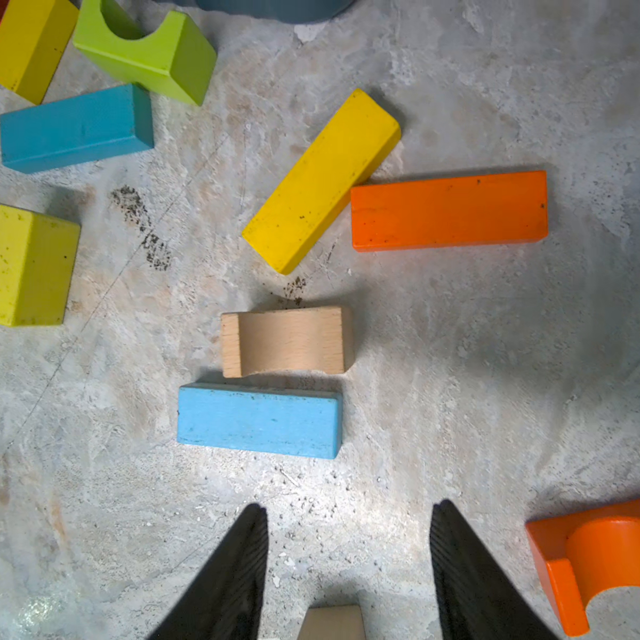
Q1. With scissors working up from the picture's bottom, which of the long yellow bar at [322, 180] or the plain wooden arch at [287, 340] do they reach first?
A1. the plain wooden arch

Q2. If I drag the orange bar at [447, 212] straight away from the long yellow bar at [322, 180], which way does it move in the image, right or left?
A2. right

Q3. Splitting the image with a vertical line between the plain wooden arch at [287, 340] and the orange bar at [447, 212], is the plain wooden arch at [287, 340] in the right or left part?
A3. left

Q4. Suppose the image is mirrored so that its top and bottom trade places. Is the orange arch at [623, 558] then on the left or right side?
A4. right

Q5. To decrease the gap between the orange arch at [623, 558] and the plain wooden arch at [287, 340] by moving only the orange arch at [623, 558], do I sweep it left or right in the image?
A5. left

